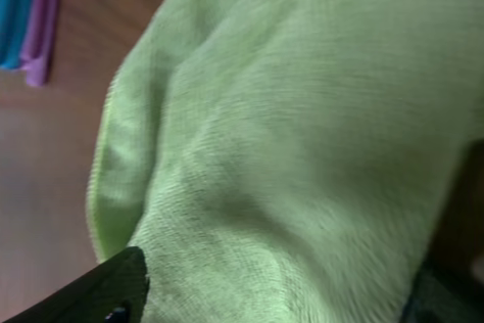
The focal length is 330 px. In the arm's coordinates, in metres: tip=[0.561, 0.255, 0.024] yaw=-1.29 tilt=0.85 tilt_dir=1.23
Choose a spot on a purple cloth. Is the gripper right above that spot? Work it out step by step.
Purple cloth: at (39, 40)
Where the gripper would land: (280, 267)
Offset right in the picture ≈ -0.336 m
Offset up in the picture ≈ 0.153 m
Picture right, in the arm's axes = (cos(yaw), sin(yaw)) = (cos(-1.29), sin(-1.29)) = (0.277, -0.961)
Picture up, in the arm's axes = (-sin(yaw), cos(yaw)) = (0.961, 0.277)
Move = offset right × picture right + offset up × picture up = -0.336 × (0.277, -0.961) + 0.153 × (0.961, 0.277) = (0.054, 0.365) m
Goal = tip + move = (0.561, 0.255) + (0.054, 0.365) = (0.615, 0.620) m
Distance to move = √(0.054² + 0.365²) = 0.369 m
Lined up (within 0.02 m)? 0.369 ≥ 0.02, so no
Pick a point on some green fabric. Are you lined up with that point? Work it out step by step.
Green fabric: at (313, 84)
Where the gripper would land: (280, 267)
Offset right in the picture ≈ 0.018 m
Offset up in the picture ≈ 0.051 m
Picture right, in the arm's axes = (cos(yaw), sin(yaw)) = (cos(-1.29), sin(-1.29)) = (0.277, -0.961)
Picture up, in the arm's axes = (-sin(yaw), cos(yaw)) = (0.961, 0.277)
Move = offset right × picture right + offset up × picture up = 0.018 × (0.277, -0.961) + 0.051 × (0.961, 0.277) = (0.054, -0.003) m
Goal = tip + move = (0.561, 0.255) + (0.054, -0.003) = (0.615, 0.252) m
Distance to move = √(0.054² + (-0.003)²) = 0.054 m
Lined up (within 0.02 m)? 0.054 ≥ 0.02, so no
